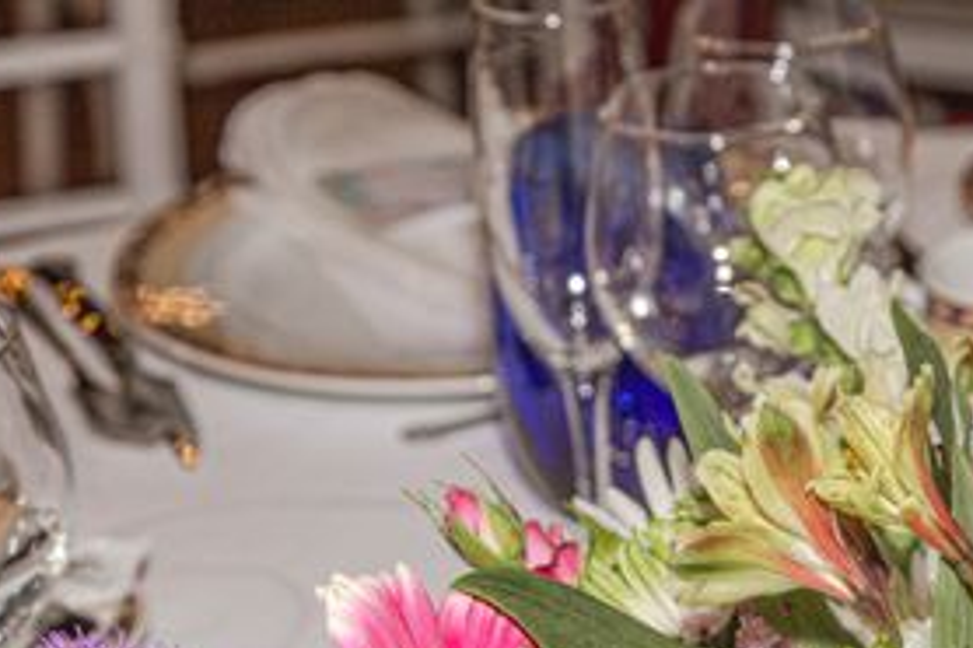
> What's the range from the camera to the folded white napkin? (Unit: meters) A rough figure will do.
1.8
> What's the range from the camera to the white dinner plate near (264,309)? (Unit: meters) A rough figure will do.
1.7
